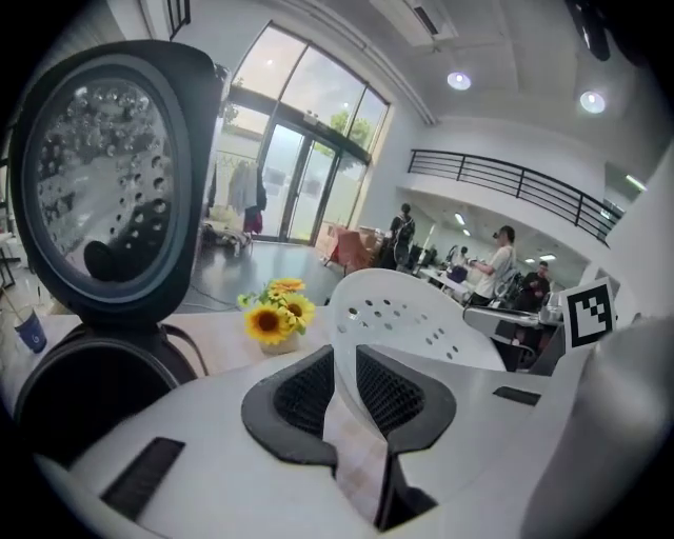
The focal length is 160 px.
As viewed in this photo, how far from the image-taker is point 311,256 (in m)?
3.263

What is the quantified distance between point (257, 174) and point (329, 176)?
174.0 centimetres

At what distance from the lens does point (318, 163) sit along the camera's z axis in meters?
3.050

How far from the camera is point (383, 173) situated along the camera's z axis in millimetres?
3888

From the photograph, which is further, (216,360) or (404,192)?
(404,192)

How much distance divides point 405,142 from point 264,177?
13.088 feet

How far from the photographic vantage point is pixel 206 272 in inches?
63.89

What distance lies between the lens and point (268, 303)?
0.982 ft

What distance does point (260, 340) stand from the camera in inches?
11.11

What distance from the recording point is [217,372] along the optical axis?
248 millimetres

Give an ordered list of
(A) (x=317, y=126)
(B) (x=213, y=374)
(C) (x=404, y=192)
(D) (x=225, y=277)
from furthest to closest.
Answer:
(C) (x=404, y=192) > (A) (x=317, y=126) > (D) (x=225, y=277) > (B) (x=213, y=374)

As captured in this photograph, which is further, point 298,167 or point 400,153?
point 400,153

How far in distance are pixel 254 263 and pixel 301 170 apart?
2123mm

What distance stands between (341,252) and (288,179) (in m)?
1.859

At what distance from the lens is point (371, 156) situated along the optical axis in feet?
11.996

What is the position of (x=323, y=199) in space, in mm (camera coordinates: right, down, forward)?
(-439, -1626, 3527)

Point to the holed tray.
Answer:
[416,322]

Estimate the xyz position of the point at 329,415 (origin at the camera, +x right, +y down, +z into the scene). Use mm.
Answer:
(-28, 296, 257)
